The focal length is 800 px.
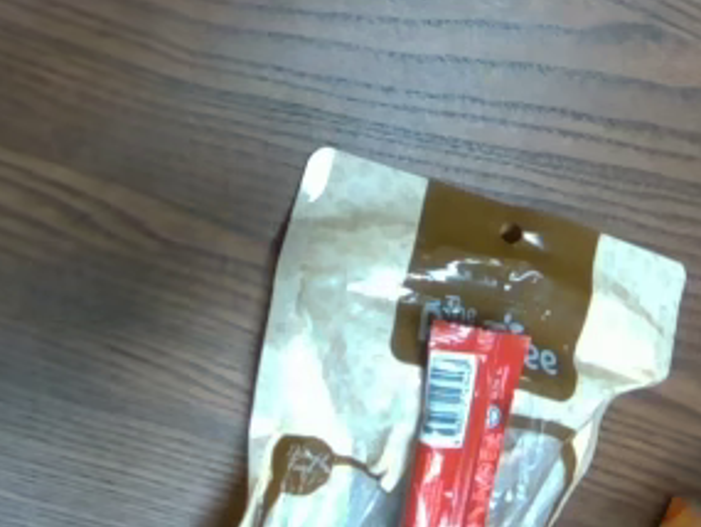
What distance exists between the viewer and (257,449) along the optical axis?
0.289 m

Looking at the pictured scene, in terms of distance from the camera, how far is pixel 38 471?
11.42 inches

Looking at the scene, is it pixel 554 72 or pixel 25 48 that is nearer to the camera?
pixel 25 48

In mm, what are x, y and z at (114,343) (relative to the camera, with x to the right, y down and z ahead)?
(-83, 28, 283)

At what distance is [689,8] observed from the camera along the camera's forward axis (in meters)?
0.289

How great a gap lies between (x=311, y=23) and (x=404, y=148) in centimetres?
5.5

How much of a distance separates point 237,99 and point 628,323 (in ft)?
0.538

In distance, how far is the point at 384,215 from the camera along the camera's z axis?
28.2cm

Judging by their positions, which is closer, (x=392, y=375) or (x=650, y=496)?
(x=392, y=375)

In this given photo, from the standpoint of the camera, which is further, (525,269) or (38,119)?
(525,269)

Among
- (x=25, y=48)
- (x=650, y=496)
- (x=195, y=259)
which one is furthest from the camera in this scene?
(x=650, y=496)

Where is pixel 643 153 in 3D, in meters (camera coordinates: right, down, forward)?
(0.110, -0.042, 0.299)

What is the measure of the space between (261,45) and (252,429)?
13.4 cm

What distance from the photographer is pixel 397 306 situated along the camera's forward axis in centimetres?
27.4

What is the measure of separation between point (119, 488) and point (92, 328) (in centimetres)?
6.2

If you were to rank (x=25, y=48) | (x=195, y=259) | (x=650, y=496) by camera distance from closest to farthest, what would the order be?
1. (x=25, y=48)
2. (x=195, y=259)
3. (x=650, y=496)

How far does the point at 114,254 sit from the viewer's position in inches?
10.87

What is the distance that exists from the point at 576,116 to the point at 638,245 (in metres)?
0.056

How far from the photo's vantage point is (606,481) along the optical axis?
0.330 m

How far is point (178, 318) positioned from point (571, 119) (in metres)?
0.160

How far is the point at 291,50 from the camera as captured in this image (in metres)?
0.269

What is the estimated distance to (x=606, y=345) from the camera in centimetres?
29.5

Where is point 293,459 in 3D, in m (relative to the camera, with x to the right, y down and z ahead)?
(-0.020, 0.069, 0.288)
